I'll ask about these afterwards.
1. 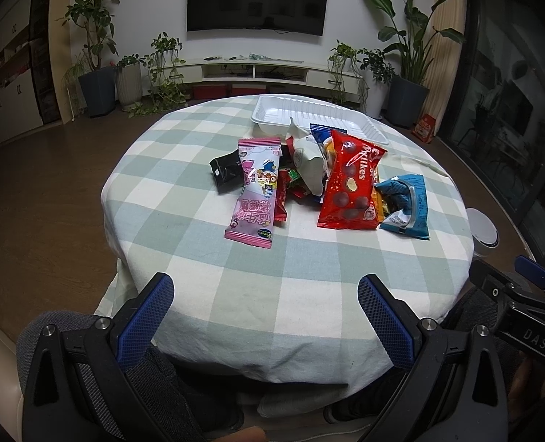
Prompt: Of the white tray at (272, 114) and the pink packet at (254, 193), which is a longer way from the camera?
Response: The white tray is farther.

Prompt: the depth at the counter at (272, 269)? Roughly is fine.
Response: About 21cm from the camera.

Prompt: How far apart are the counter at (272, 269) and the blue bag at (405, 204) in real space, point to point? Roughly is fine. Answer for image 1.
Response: Around 19cm.

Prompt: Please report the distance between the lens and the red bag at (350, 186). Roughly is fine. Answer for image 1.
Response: About 24cm from the camera.

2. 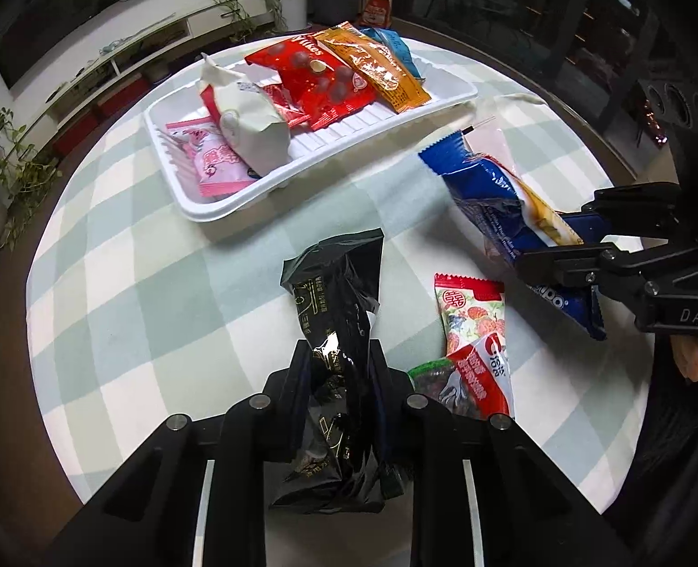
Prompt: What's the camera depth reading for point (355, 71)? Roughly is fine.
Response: It's about 19cm away.

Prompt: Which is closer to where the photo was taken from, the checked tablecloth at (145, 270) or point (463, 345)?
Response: point (463, 345)

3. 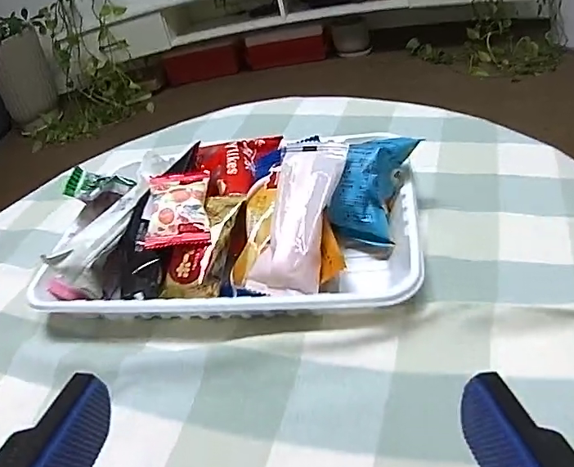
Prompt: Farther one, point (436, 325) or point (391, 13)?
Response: I think point (391, 13).

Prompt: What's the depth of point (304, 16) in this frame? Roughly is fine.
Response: It's 182cm away.

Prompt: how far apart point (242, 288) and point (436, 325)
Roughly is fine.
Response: Looks like 12cm.

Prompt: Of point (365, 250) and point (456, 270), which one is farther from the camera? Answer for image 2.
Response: Point (456, 270), I'd say.

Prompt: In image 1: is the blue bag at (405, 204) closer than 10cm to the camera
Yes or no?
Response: no

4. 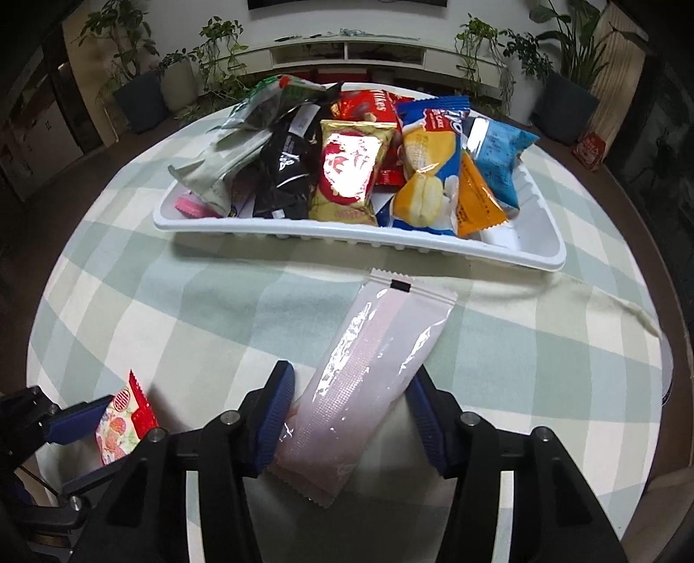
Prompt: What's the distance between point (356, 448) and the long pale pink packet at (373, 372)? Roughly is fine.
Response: 3cm or so.

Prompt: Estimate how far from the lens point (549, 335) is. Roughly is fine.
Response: Roughly 12cm.

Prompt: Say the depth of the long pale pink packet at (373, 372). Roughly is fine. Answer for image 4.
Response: Its depth is about 10cm.

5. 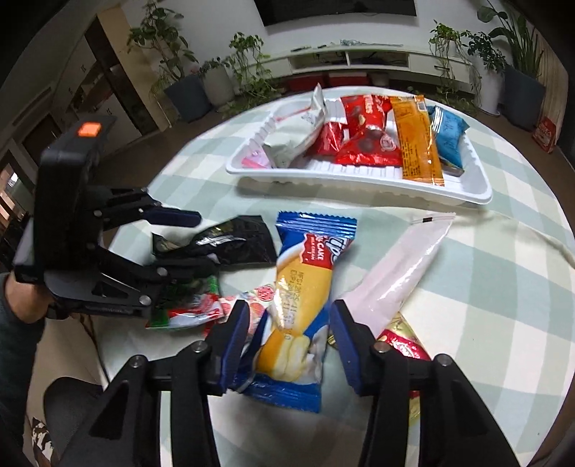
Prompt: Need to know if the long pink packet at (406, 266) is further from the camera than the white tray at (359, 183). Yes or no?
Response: no

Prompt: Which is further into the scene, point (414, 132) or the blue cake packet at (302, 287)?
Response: The farther one is point (414, 132).

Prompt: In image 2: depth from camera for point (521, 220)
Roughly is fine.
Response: Approximately 11cm.

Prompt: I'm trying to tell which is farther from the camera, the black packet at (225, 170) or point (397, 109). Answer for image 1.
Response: Farther: point (397, 109)

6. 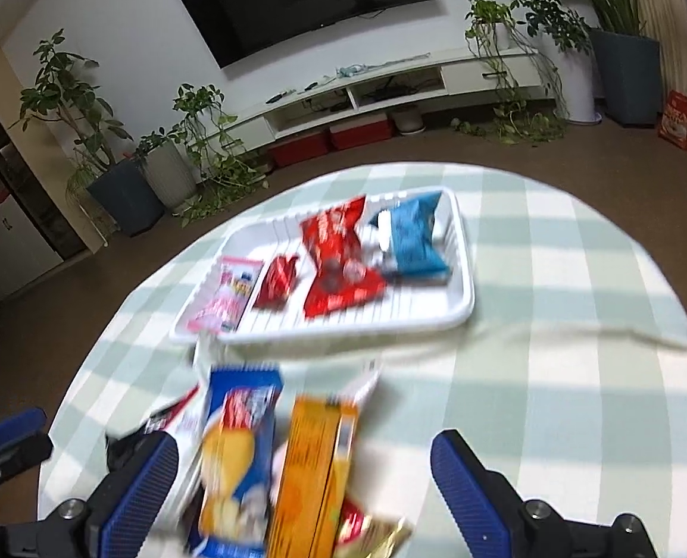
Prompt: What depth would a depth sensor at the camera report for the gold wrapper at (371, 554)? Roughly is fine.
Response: Estimated at 14cm.

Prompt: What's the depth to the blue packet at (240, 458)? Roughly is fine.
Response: The camera is 18cm from the blue packet at (240, 458).

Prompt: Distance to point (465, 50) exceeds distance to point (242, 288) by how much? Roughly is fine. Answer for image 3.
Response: It's 145cm deeper.

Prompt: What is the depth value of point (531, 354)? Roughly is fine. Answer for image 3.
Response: 23cm, roughly.

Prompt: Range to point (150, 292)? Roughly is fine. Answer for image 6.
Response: It's roughly 47cm from the lens.

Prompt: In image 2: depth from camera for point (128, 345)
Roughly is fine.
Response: The camera is 13cm from point (128, 345).

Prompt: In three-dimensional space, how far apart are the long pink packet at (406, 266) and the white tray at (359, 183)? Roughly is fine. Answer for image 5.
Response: It comes to 8cm.

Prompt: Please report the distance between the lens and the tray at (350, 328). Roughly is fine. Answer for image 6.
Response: 25cm, roughly.

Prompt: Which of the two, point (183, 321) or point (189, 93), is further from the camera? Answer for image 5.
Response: It's point (189, 93).

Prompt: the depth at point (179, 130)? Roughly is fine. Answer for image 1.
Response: 40cm or so.

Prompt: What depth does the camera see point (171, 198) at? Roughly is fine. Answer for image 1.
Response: Maybe 27cm.

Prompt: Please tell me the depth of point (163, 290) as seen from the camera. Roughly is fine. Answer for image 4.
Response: Estimated at 14cm.

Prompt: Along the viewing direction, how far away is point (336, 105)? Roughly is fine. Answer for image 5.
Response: 26cm, roughly.

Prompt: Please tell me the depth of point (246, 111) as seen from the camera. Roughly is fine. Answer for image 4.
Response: Somewhere near 13cm.

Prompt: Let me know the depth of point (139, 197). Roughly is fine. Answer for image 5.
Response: I'd estimate 17cm.

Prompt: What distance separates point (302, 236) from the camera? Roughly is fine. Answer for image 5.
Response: Approximately 14cm.

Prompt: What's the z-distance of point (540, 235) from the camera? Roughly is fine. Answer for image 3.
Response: Point (540, 235) sits about 30cm away.

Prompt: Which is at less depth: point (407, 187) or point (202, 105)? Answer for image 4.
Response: point (407, 187)

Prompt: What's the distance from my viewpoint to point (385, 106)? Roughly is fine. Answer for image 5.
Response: It's 19cm away.

